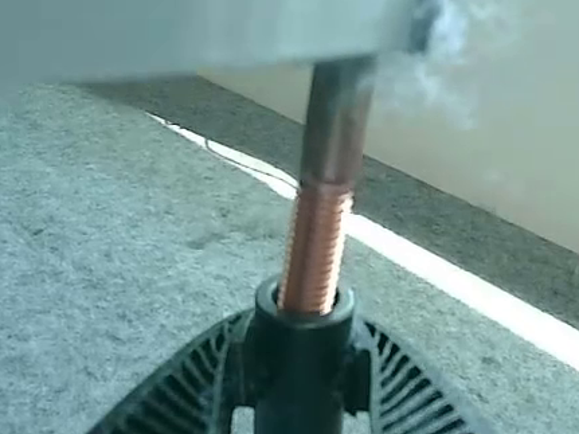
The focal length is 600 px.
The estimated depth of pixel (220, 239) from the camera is 0.403 meters.
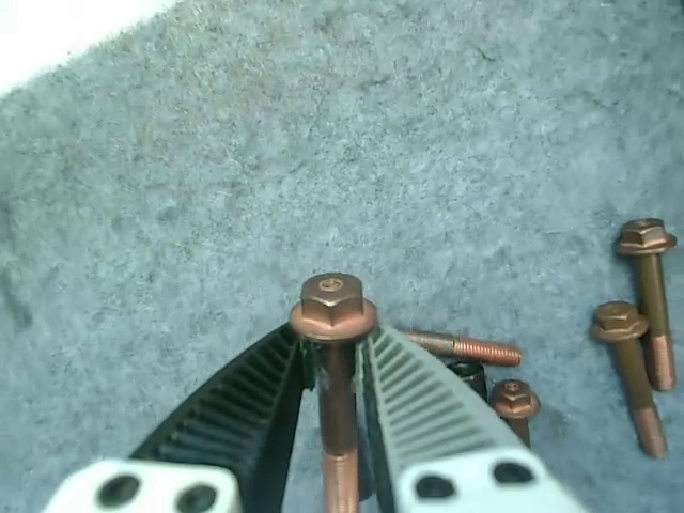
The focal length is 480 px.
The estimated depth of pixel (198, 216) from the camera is 0.209 meters.
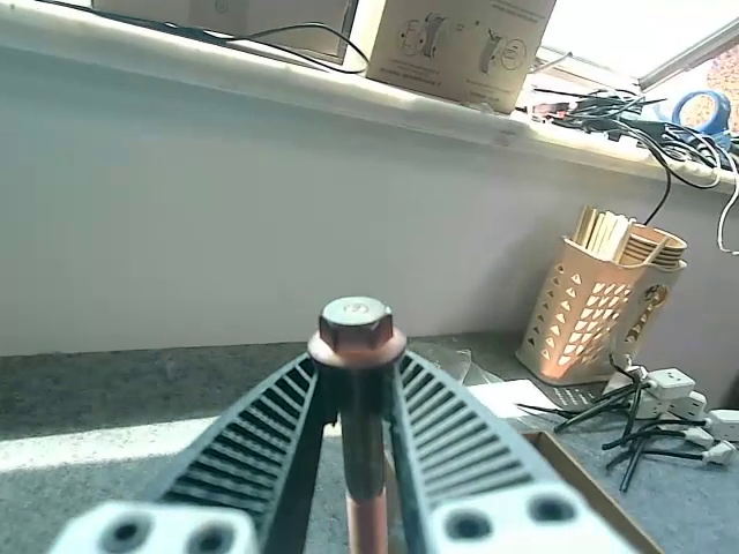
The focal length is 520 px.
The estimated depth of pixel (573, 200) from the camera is 0.658 meters.
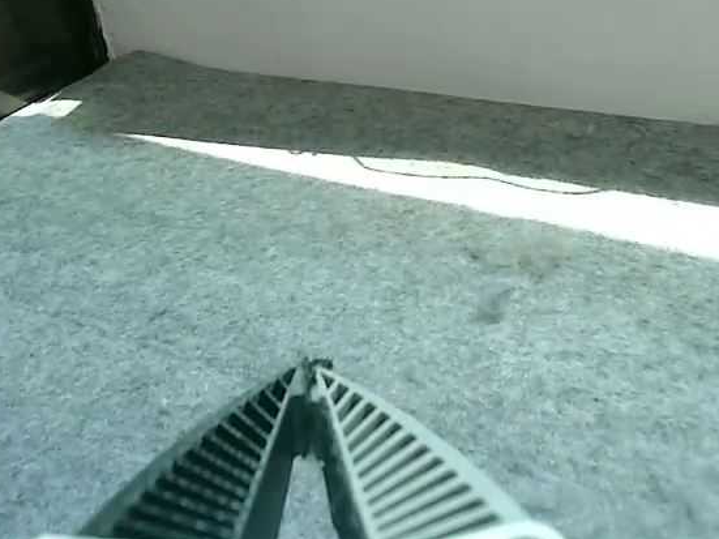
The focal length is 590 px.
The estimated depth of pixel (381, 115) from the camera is 0.446 meters.
